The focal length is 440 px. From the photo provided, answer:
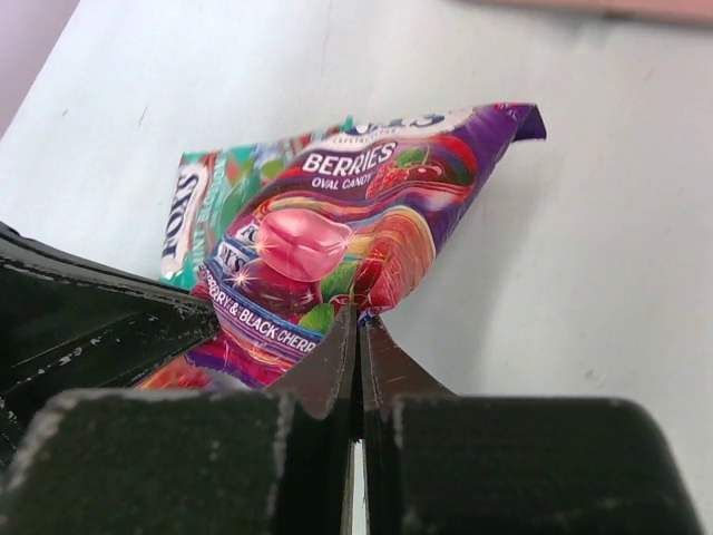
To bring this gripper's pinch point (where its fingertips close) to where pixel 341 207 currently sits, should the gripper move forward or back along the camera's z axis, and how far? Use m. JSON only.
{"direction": "forward", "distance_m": 0.029}

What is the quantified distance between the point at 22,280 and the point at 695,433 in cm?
27.9

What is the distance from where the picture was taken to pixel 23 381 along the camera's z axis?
14.3 centimetres

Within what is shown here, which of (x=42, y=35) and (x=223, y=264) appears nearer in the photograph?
(x=223, y=264)

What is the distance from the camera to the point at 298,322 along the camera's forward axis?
0.16 meters

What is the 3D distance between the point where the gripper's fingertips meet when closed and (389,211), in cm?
3.9

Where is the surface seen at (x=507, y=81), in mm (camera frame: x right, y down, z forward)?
(105, -125, 305)

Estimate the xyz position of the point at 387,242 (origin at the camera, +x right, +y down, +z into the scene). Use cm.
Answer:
(1.0, -0.7, 15.3)

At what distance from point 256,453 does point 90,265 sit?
0.17m

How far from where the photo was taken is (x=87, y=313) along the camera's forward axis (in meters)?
0.16

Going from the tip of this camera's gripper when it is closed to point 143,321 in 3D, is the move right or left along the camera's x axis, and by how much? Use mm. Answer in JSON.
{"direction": "left", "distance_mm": 82}

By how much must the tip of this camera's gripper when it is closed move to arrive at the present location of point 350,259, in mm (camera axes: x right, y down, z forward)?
(-1, -18, 10)

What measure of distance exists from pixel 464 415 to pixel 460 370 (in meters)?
0.22

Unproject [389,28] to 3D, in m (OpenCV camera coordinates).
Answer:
(0.027, -0.196, 0.368)

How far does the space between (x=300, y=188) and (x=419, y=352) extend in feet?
0.40

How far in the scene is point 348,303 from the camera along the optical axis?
14.7 cm

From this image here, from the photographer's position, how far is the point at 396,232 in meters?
0.15

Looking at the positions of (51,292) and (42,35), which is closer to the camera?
(51,292)

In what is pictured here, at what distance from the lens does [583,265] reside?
0.788 feet

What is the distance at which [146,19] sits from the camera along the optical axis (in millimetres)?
528

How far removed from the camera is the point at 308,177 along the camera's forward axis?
7.87 inches

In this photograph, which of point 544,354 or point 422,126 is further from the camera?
point 544,354

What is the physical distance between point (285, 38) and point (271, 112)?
0.09 meters

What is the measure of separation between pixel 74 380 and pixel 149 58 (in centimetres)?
44.7

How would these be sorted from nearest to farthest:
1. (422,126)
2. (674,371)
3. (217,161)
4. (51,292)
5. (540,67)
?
1. (51,292)
2. (422,126)
3. (674,371)
4. (540,67)
5. (217,161)

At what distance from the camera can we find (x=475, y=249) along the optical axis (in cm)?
26.7

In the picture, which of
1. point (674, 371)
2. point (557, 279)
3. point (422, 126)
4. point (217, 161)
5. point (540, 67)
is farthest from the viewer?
point (217, 161)
